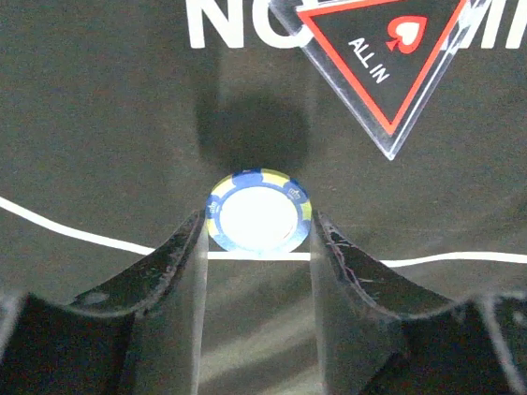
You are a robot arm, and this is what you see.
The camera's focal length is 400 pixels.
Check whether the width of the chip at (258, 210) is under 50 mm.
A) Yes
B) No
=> A) Yes
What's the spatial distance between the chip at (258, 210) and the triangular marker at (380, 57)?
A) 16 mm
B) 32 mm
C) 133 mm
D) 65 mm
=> D) 65 mm
